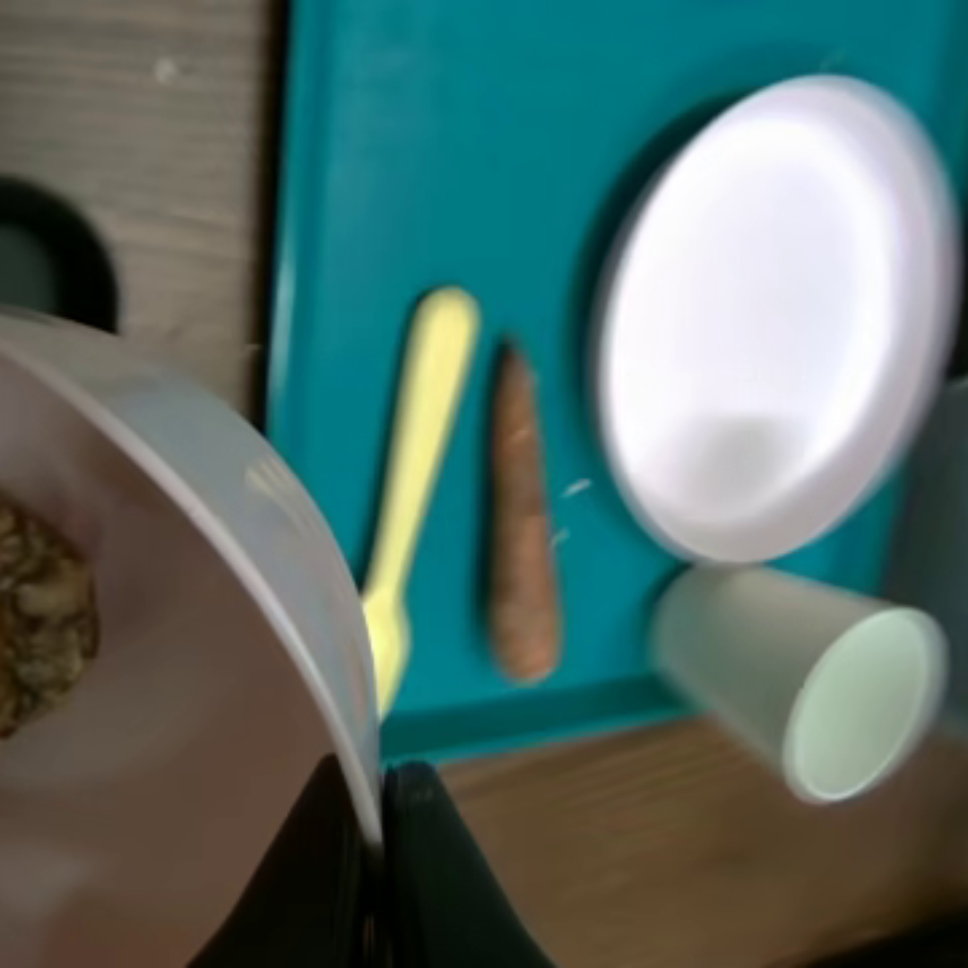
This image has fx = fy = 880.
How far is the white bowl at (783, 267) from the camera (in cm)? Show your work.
Physical size ~ 18.5 cm
Edge pixels: (736, 559), (816, 76)
Size in pixels = sqrt((816 - 736)**2 + (559 - 76)**2) = 490 px
Distance = focal length * physical size / size in pixels = 880 * 18.5 / 490 = 33.2 cm
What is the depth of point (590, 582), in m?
0.355
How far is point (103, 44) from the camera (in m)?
0.233
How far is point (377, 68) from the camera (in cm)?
26.3
